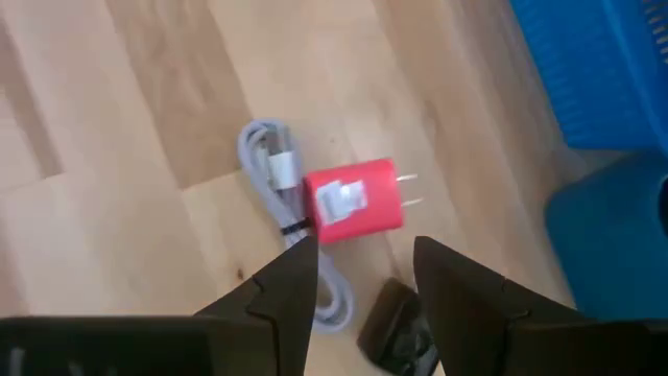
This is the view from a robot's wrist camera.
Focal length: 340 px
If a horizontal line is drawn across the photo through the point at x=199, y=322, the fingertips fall above it.
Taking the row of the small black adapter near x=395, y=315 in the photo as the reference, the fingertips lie above it.
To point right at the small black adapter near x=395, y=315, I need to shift 1.8 centimetres to the right and 5.9 centimetres down.
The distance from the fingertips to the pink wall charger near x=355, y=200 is 4.1 centimetres.
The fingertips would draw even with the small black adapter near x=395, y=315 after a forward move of 3.7 centimetres.
